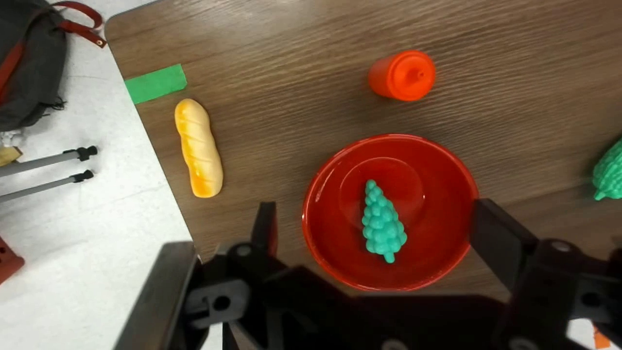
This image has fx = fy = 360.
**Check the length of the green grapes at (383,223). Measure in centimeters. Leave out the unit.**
9.4

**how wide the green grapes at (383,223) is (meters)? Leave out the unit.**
0.037

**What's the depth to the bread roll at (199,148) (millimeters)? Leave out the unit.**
349

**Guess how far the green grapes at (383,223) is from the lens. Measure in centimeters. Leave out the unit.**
36.2

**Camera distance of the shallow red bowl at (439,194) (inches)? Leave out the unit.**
14.4

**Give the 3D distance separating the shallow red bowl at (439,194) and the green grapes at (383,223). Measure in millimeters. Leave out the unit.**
65

